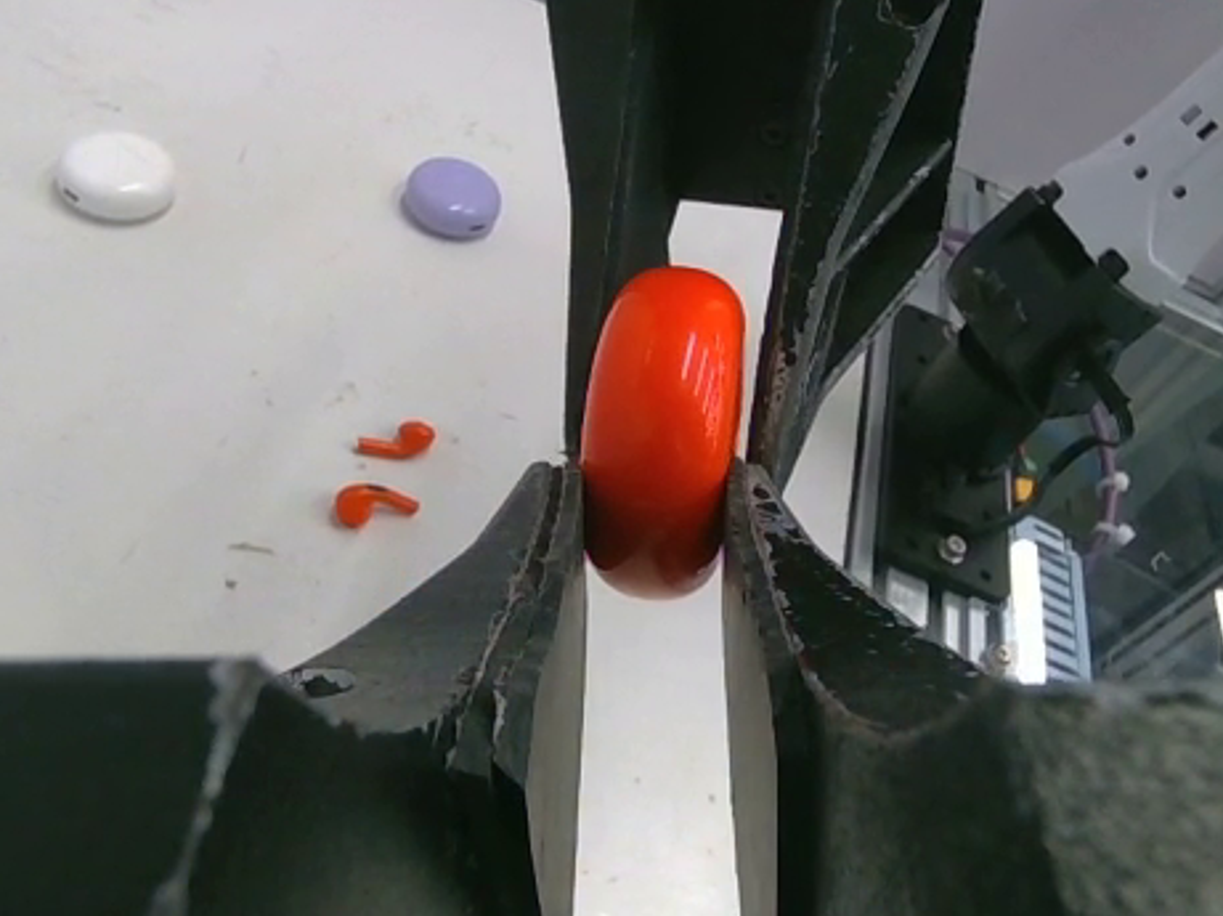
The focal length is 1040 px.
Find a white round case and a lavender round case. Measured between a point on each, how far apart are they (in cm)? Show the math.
White round case: pixel (115, 173), depth ≈ 46.0 cm
Lavender round case: pixel (454, 197), depth ≈ 53.1 cm
Gap in the image plane ≈ 13.8 cm
Depth gap = 53.1 - 46.0 = 7.1 cm
Total distance = √(gap in the image plane² + depth gap²) = √(13.8² + 7.1²) = 15.5 cm
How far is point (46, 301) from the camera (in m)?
0.42
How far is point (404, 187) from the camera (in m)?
0.55
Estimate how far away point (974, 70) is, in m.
0.75
